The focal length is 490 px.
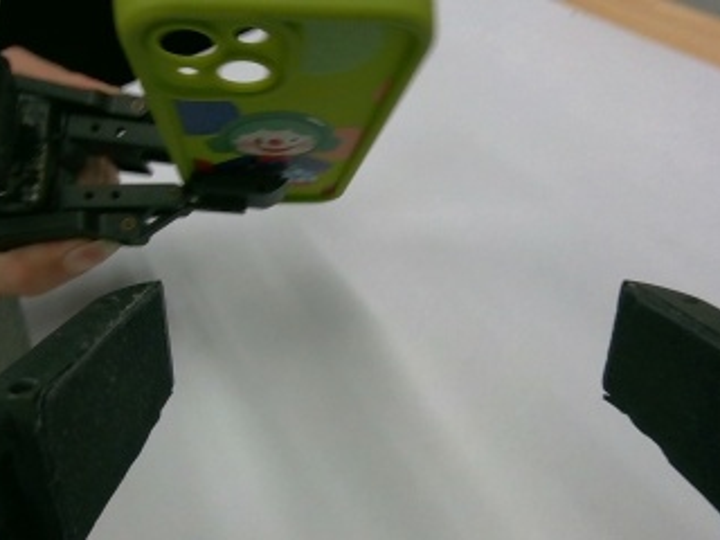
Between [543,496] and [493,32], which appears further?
[493,32]

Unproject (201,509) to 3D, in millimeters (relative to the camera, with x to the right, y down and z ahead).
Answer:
(-75, 113, 227)

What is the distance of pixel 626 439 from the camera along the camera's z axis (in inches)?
8.94

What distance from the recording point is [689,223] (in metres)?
0.29

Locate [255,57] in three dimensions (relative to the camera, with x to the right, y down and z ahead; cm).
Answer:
(-2.8, -5.6, 12.7)

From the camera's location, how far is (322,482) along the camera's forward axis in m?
0.23

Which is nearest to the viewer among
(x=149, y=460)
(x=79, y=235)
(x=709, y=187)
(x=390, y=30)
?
(x=390, y=30)

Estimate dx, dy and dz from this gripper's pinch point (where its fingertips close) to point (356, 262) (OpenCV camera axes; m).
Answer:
(-0.007, -0.011, 0.190)

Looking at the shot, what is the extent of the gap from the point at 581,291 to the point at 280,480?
0.617ft

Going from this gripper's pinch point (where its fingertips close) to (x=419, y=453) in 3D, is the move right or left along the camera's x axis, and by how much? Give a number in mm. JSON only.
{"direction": "right", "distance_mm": 23}

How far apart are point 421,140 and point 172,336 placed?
22.0 cm

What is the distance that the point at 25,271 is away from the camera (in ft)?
0.65

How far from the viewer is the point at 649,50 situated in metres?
0.39

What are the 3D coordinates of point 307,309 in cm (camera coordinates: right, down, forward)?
(-3.1, 2.3, 28.6)

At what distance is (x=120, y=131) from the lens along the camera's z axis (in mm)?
207

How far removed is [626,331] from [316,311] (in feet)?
0.68

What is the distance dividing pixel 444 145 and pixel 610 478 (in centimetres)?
23.3

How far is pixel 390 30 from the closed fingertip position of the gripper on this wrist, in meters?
0.07

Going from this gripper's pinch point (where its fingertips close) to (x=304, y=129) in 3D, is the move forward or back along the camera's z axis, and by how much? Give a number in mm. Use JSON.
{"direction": "forward", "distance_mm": 59}

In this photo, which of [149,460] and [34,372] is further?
[149,460]

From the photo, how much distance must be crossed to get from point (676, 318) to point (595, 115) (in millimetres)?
323

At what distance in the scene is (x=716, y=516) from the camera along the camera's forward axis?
0.21m

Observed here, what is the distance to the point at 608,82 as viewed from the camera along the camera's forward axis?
1.232 feet

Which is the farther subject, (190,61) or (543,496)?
(543,496)

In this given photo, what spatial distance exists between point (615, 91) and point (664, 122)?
45 millimetres

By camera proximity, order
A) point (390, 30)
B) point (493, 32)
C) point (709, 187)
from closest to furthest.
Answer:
point (390, 30) < point (709, 187) < point (493, 32)

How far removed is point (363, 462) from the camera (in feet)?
0.76
